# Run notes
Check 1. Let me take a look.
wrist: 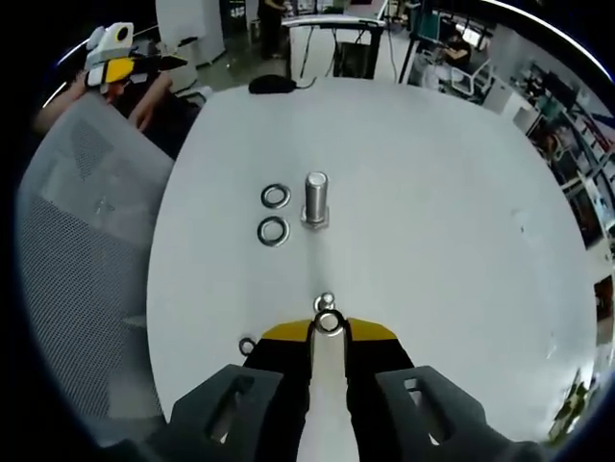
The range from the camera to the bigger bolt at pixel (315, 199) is 0.179 m.
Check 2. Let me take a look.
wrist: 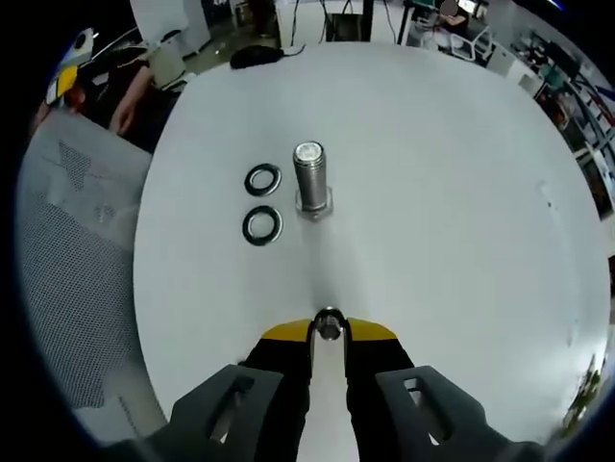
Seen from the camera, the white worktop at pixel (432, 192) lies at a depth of 0.174 m.
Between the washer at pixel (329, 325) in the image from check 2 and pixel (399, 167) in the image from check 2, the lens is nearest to the washer at pixel (329, 325) in the image from check 2.
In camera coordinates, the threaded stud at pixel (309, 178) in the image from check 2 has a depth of 0.122 m.
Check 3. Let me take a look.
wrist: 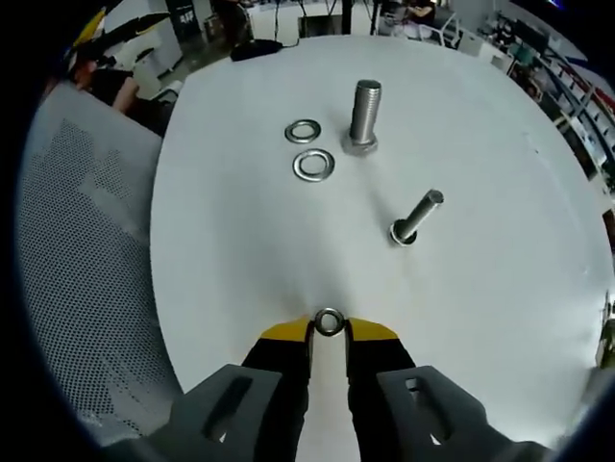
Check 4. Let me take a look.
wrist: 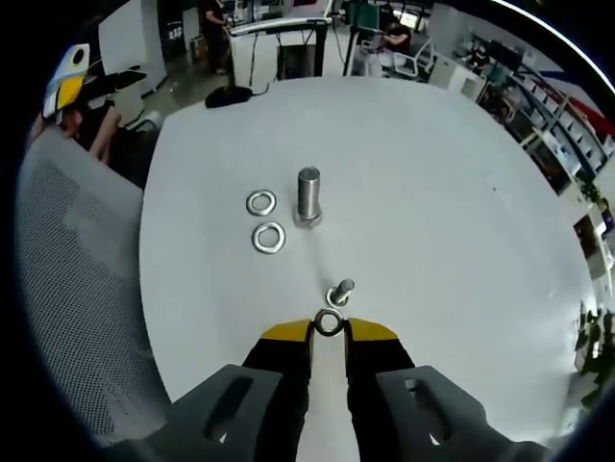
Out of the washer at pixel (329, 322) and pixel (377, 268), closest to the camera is the washer at pixel (329, 322).
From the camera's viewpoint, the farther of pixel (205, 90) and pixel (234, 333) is pixel (205, 90).
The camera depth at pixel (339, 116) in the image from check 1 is 0.325 m.
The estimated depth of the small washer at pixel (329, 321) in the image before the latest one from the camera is 0.124 m.
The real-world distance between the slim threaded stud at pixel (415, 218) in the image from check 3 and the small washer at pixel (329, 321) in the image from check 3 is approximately 0.084 m.
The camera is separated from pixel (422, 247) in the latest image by 0.217 m.
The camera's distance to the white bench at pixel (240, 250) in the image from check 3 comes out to 0.144 m.
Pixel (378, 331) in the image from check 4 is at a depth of 0.088 m.
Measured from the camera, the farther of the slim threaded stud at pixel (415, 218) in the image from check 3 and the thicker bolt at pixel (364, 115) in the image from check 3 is the thicker bolt.
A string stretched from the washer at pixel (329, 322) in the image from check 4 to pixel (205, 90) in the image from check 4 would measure 3.321 m.
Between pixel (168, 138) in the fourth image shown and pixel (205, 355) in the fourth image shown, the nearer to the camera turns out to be pixel (205, 355) in the fourth image shown.
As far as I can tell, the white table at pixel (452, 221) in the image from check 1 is 0.233 m from the camera.
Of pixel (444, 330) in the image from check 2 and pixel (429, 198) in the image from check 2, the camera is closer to pixel (444, 330) in the image from check 2.
